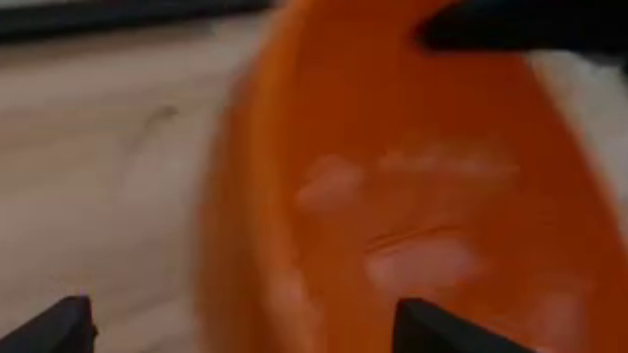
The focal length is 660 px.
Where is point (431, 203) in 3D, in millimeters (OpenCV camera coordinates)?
(48, 12, 290)

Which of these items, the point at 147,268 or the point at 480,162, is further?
the point at 147,268

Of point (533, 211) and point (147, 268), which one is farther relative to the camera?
point (147, 268)

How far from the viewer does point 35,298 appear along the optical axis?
31.7 cm

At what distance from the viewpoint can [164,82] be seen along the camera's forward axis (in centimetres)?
42.6

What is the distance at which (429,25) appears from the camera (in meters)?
0.263

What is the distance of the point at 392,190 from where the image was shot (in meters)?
0.282

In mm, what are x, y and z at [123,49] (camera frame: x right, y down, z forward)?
(-124, -82, 420)

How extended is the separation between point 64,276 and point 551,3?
25.4 cm

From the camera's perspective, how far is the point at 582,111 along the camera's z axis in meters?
0.694

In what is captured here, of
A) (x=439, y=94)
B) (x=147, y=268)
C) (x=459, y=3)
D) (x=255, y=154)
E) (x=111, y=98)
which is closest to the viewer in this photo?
(x=255, y=154)

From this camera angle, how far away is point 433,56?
27.6 centimetres

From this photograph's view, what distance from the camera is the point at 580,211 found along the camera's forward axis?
297 millimetres

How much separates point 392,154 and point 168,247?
0.511 ft

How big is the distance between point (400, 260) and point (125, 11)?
0.835 ft

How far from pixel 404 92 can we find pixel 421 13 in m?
0.032

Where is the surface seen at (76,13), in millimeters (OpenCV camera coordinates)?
(-147, -102, 398)

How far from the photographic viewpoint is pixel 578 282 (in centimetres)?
29.1

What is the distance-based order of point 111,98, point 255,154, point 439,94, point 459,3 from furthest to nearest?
point 111,98, point 439,94, point 459,3, point 255,154

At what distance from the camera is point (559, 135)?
0.967ft

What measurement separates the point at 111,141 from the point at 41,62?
0.064m

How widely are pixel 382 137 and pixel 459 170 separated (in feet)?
0.132
